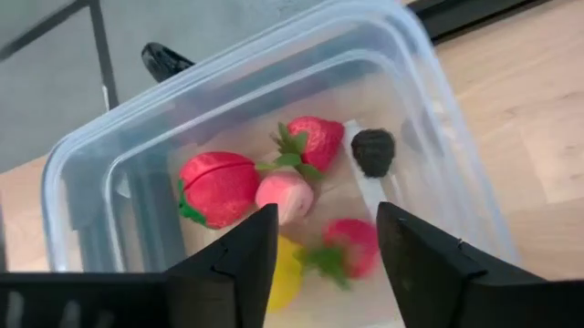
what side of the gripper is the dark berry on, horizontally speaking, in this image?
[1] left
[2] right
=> 2
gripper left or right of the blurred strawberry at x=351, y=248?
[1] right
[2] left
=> 2
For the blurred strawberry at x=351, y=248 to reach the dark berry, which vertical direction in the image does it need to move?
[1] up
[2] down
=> 1
